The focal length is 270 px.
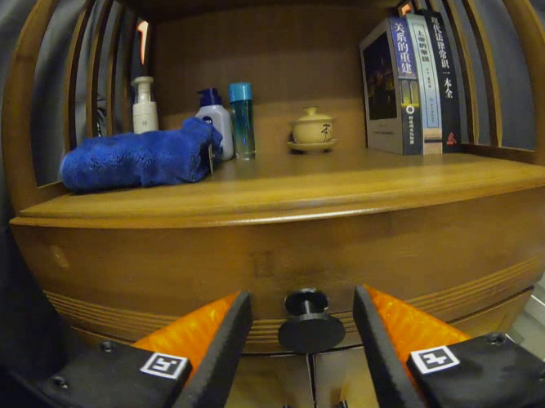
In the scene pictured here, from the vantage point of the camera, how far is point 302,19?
1.399ft

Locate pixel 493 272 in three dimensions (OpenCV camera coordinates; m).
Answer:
(0.193, 0.077, 0.171)

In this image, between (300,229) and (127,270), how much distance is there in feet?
0.448

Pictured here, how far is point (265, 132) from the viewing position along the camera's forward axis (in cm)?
50.5

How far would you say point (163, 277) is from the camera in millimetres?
177

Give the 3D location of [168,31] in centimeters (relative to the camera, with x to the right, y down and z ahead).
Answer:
(-24.4, -42.4, 43.6)

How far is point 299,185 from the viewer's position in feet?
0.681

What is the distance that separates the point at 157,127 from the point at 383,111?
0.390m

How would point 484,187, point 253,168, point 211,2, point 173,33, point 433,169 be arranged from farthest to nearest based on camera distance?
point 173,33 → point 211,2 → point 253,168 → point 433,169 → point 484,187

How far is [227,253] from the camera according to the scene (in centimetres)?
16.9

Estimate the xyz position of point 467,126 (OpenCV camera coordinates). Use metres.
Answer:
(0.284, -0.126, 0.300)

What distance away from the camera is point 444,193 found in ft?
0.519

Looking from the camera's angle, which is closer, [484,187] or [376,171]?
[484,187]

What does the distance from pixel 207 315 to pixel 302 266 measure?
7.4cm

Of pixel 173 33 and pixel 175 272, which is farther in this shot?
pixel 173 33

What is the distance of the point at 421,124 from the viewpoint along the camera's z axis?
0.319 m

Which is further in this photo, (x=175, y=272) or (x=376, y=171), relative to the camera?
(x=376, y=171)

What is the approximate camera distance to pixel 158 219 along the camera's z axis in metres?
0.170

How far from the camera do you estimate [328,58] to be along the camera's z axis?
45.3 centimetres

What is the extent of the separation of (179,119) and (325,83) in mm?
307

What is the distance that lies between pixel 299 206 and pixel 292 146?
0.298 metres

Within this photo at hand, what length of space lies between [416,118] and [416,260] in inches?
10.14

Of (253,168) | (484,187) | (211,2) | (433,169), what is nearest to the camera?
(484,187)
